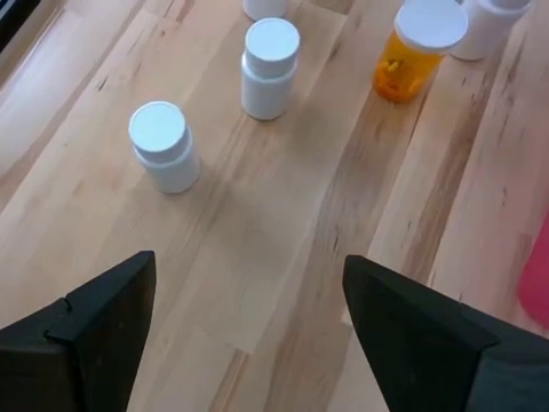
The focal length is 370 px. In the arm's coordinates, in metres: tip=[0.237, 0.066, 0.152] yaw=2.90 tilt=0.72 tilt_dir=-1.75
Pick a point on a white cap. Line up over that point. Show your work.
White cap: at (271, 38)
Going straight down, the gripper lands at: (252, 320)
Error right in the image ≈ 0.018 m
Error up in the image ≈ 0.169 m
Image right, in the arm's axes = (cos(yaw), sin(yaw)) = (cos(2.90), sin(2.90)) = (-0.971, 0.239)
Image up, in the arm's axes = (-sin(yaw), cos(yaw)) = (-0.239, -0.971)
Move = error right * image right + error up * image up = 0.018 * (-0.971, 0.239) + 0.169 * (-0.239, -0.971) = (-0.058, -0.160) m
Goal = tip + move = (0.237, 0.066) + (-0.058, -0.160) = (0.179, -0.094) m
Length of the move = sqrt((-0.058)^2 + (-0.160)^2) = 0.170 m
Lined up to begin with (within 0.02 m)? 0.170 >= 0.02, so no
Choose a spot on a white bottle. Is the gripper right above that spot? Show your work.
White bottle: at (269, 62)
Going straight down, the gripper lands at: (252, 320)
Error right in the image ≈ 0.015 m
Error up in the image ≈ 0.152 m
Image right, in the arm's axes = (cos(yaw), sin(yaw)) = (cos(2.90), sin(2.90)) = (-0.971, 0.239)
Image up, in the arm's axes = (-sin(yaw), cos(yaw)) = (-0.239, -0.971)
Move = error right * image right + error up * image up = 0.015 * (-0.971, 0.239) + 0.152 * (-0.239, -0.971) = (-0.051, -0.144) m
Goal = tip + move = (0.237, 0.066) + (-0.051, -0.144) = (0.186, -0.078) m
Length of the move = sqrt((-0.051)^2 + (-0.144)^2) = 0.153 m
Lined up (within 0.02 m)? 0.153 >= 0.02, so no
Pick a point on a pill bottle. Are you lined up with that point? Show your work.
Pill bottle: at (431, 21)
Going straight down, the gripper lands at: (252, 320)
Error right in the image ≈ 0.125 m
Error up in the image ≈ 0.182 m
Image right, in the arm's axes = (cos(yaw), sin(yaw)) = (cos(2.90), sin(2.90)) = (-0.971, 0.239)
Image up, in the arm's axes = (-sin(yaw), cos(yaw)) = (-0.239, -0.971)
Move = error right * image right + error up * image up = 0.125 * (-0.971, 0.239) + 0.182 * (-0.239, -0.971) = (-0.165, -0.147) m
Goal = tip + move = (0.237, 0.066) + (-0.165, -0.147) = (0.072, -0.081) m
Length of the move = sqrt((-0.165)^2 + (-0.147)^2) = 0.221 m
Lined up (within 0.02 m)? 0.221 >= 0.02, so no
